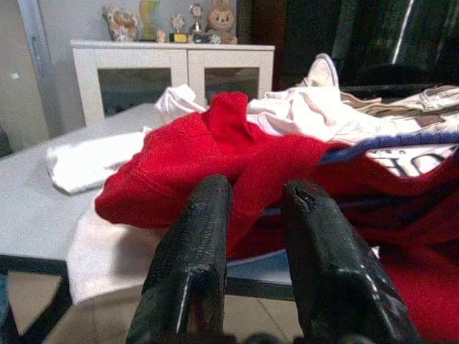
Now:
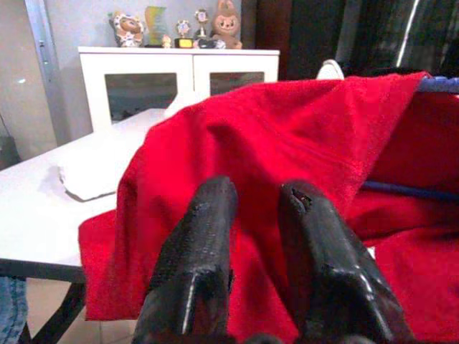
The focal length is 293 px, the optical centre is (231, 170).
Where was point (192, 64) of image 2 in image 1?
[187, 58]
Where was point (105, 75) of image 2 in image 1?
[98, 70]
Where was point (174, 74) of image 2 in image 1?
[169, 69]
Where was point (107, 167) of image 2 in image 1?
[97, 161]
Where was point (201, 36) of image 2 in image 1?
[196, 30]
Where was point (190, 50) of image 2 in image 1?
[185, 45]
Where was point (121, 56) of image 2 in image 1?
[115, 50]
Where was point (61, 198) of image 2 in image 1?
[48, 192]
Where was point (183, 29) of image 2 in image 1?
[177, 24]
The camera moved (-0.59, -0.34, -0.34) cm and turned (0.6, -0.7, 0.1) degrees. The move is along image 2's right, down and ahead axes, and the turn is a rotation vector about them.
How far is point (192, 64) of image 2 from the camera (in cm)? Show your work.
Match in image 1: (187, 58)
Lens distortion: small
With the camera's turn undone = (187, 58) rotated by (-0.6, 0.7, -0.1) degrees = (191, 62)
Shift in y = 62 − 64 = -2 px, too small to triangulate
Depth by eye ≈ 105.1 cm
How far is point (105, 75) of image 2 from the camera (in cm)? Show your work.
Match in image 1: (98, 70)
Lens distortion: small
With the camera's turn undone = (98, 70) rotated by (-0.6, 0.7, -0.1) degrees = (103, 74)
Shift in x = 103 − 105 = -2 px, too small to triangulate
Depth by eye ≈ 95.9 cm
